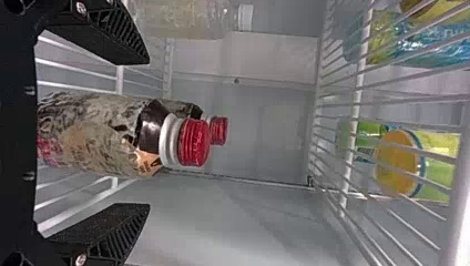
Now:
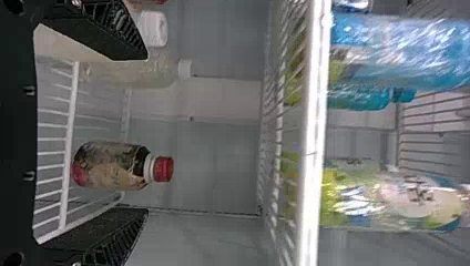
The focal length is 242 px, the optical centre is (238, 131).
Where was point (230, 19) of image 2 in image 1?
out of view
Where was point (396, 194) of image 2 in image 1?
out of view
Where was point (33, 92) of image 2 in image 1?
on the gripper
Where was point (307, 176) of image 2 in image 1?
out of view
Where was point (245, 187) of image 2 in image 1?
[293, 156]
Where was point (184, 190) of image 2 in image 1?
[227, 156]
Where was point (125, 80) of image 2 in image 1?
[178, 27]
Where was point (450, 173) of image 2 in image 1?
out of view
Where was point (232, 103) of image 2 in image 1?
[283, 63]
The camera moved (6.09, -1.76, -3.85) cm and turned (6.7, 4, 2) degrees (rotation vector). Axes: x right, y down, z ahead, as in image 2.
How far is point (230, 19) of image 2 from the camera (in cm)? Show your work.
In image 1: out of view, so can't triangulate
Estimated depth ≈ 51.0 cm
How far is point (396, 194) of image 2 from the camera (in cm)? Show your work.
In image 1: out of view, so can't triangulate
Estimated depth ≈ 21.0 cm
